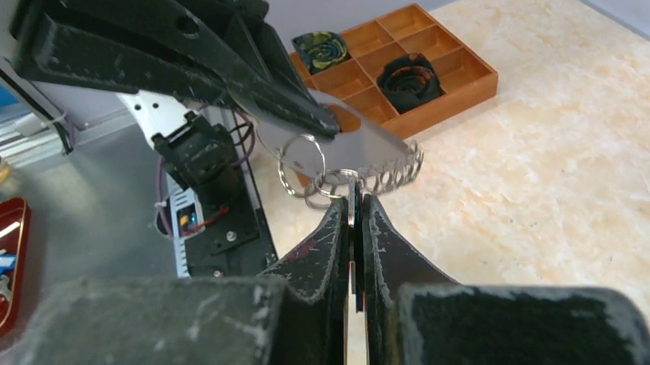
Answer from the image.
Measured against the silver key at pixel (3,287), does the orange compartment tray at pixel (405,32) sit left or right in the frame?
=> right
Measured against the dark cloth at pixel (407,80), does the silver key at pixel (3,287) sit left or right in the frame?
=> left
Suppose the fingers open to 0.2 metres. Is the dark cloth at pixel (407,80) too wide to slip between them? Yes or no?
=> no
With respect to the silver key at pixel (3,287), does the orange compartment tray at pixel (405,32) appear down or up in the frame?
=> up
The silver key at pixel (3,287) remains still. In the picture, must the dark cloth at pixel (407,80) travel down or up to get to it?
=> down
